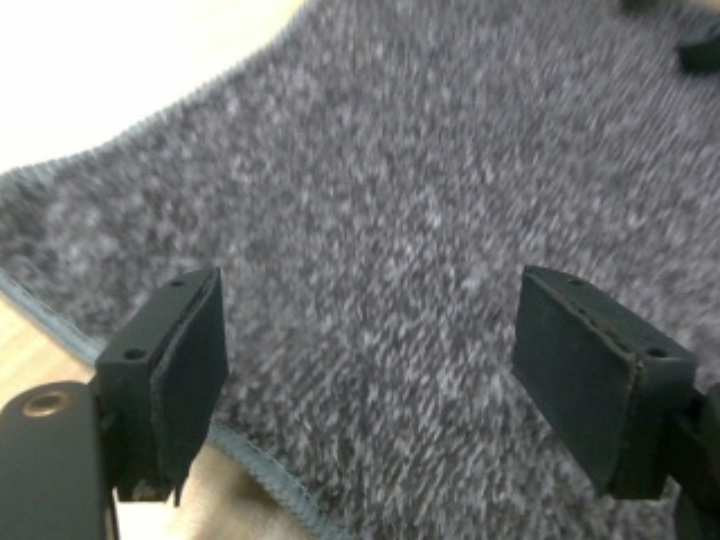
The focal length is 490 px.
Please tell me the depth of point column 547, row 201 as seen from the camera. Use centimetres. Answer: 16.6 centimetres.
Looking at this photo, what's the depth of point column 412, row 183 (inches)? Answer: The depth is 6.5 inches.
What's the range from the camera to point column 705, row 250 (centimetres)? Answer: Point column 705, row 250 sits about 15.7 centimetres away.
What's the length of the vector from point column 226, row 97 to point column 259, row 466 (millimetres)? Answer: Best guess: 135 millimetres.
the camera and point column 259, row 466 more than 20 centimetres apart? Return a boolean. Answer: false
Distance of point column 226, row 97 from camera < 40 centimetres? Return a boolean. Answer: true
